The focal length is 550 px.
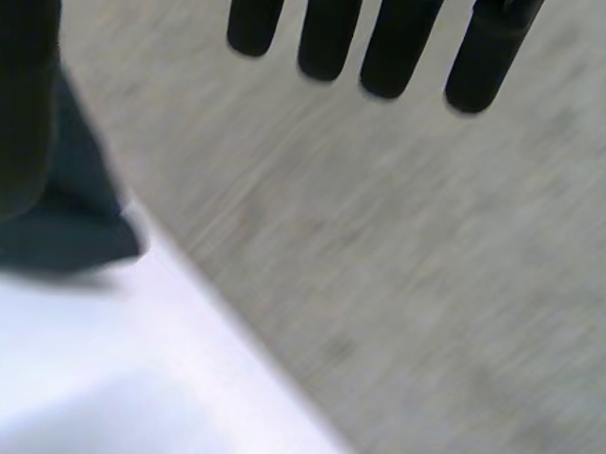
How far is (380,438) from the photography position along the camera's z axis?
1.947 ft

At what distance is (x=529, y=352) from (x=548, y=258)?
9.3 centimetres

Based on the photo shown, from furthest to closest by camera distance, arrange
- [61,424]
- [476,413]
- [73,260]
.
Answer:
[476,413]
[73,260]
[61,424]

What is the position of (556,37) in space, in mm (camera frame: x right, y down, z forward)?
(256, -191, 554)

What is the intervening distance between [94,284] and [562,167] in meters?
0.47

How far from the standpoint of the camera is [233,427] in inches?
19.90

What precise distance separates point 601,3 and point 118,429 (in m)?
0.58

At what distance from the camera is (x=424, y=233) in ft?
1.92

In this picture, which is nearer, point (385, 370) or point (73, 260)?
point (73, 260)

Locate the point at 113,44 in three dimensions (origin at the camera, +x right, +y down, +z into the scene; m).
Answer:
(-0.254, -0.245, 0.698)

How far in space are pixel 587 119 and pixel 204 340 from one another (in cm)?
44.9

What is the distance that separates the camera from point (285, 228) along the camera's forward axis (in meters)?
0.63

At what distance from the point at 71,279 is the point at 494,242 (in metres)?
0.41

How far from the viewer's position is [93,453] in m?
0.35

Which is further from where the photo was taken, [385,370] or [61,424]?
[385,370]

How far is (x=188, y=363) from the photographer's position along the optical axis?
529 millimetres

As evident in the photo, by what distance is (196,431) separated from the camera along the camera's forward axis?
1.493 ft

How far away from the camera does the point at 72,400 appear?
0.37m

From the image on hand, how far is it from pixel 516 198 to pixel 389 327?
7.30 inches

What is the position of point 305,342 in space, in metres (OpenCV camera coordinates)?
(0.002, 0.128, 0.617)

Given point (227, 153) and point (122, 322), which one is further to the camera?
point (227, 153)

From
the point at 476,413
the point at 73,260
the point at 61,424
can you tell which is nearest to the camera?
the point at 61,424

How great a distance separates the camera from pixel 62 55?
2.368ft
